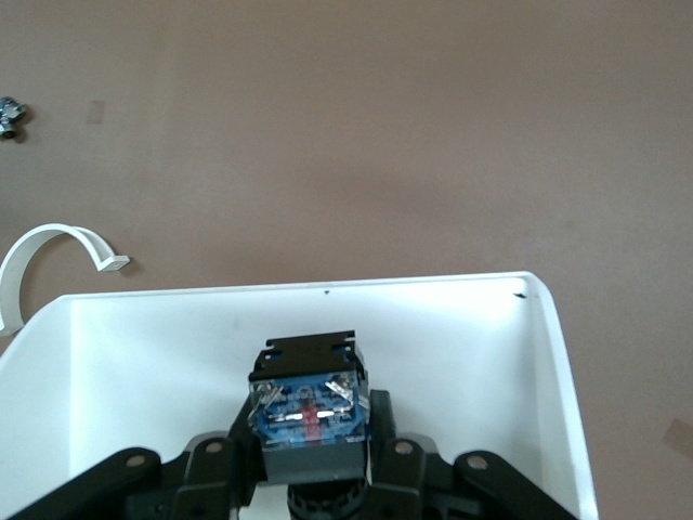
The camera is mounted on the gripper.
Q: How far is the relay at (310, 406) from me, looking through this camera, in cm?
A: The z-distance from the camera to the relay at (310, 406) is 13.1 cm.
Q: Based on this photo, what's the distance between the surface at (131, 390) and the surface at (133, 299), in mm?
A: The segment joining the surface at (131, 390) and the surface at (133, 299) has a length of 49 mm.
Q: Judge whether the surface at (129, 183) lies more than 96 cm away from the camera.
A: No
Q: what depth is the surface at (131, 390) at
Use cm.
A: In camera coordinates, the surface at (131, 390) has a depth of 22.0 cm.
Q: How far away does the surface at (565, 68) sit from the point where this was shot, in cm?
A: Looking through the camera, the surface at (565, 68) is about 38.5 cm away.
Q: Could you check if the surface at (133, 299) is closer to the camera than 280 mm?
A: Yes
